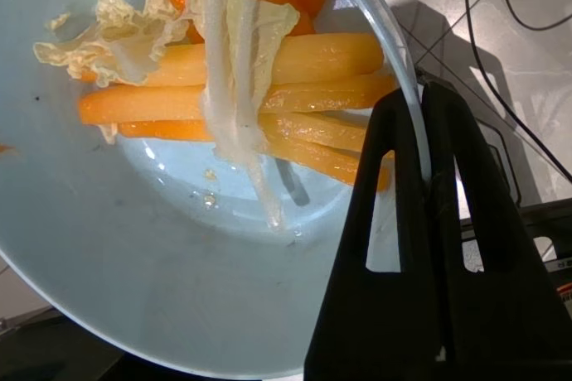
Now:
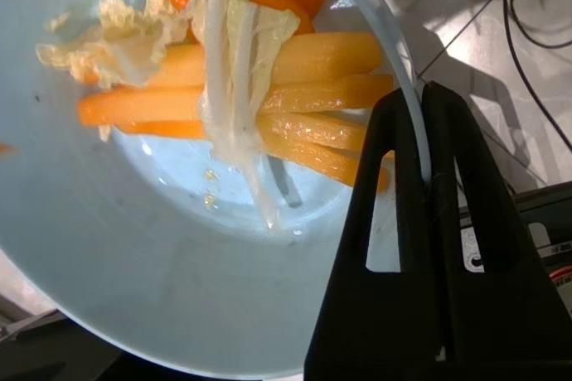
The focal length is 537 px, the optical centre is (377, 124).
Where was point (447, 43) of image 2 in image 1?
[452, 24]
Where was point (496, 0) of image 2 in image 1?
out of view
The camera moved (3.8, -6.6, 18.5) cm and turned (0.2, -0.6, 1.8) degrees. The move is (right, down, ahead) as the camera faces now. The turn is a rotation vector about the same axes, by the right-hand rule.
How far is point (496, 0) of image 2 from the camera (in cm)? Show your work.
Same point in image 1: out of view, so can't triangulate
Depth ~ 77.5 cm
